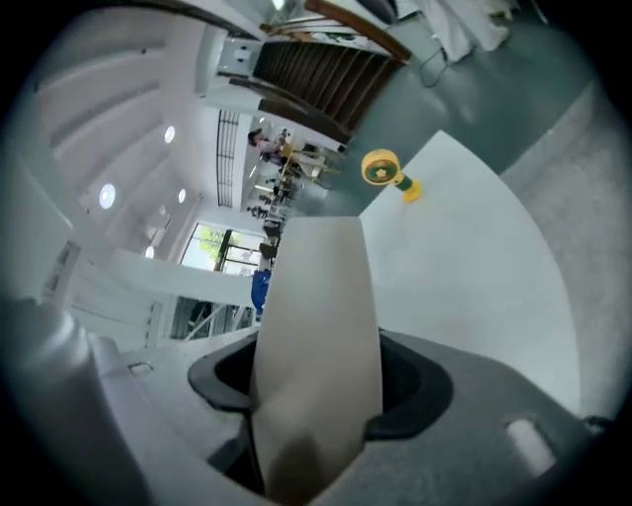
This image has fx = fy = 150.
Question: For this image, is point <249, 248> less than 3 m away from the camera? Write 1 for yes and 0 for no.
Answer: 0

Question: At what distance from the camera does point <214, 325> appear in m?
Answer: Approximately 1.29 m.

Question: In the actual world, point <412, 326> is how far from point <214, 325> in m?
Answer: 1.75 m or so.

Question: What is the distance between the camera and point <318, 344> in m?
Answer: Close to 0.08 m.

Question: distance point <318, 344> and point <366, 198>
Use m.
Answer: About 1.54 m.

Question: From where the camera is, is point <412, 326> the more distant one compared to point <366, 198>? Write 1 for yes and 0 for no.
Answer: 0

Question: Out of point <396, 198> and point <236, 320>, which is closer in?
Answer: The nearer one is point <396, 198>.

